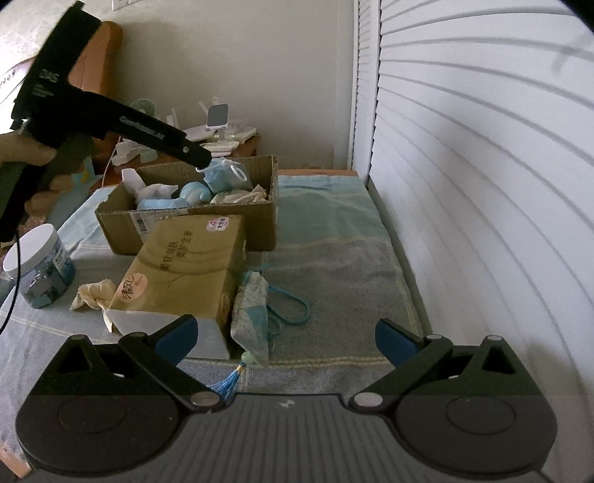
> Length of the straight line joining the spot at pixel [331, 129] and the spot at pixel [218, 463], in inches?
40.3 inches
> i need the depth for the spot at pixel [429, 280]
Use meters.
0.251 meters
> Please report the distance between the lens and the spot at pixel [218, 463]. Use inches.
1.4 inches
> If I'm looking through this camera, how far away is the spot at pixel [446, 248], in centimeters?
21.7 centimeters
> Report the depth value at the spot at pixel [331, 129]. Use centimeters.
92.1 centimeters
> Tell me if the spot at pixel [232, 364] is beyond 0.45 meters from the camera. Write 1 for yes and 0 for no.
0
